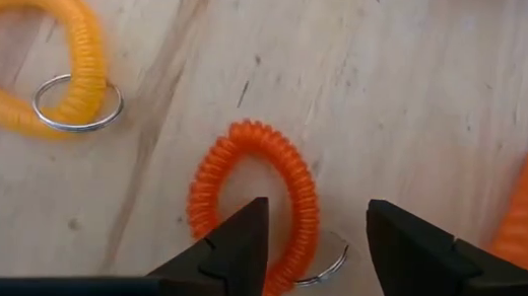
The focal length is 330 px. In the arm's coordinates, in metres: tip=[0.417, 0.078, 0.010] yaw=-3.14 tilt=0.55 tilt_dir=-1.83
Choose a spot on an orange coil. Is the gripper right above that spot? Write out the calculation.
Orange coil: at (305, 205)
Where the gripper would land: (316, 209)
Gap right in the picture ≈ -0.004 m
Gap up in the picture ≈ 0.001 m
Picture right, in the arm's axes = (cos(yaw), sin(yaw)) = (cos(-3.14), sin(-3.14)) = (-1.000, -0.002)
Picture up, in the arm's axes = (-sin(yaw), cos(yaw)) = (0.002, -1.000)
Move = gap right × picture right + gap up × picture up = -0.004 × (-1.000, -0.002) + 0.001 × (0.002, -1.000) = (0.004, -0.001) m
Goal = tip + move = (0.417, 0.078) + (0.004, -0.001) = (0.421, 0.077) m
Distance to move = √(0.004² + (-0.001)²) = 0.004 m
Lined up (within 0.02 m)? 0.004 < 0.02, so yes
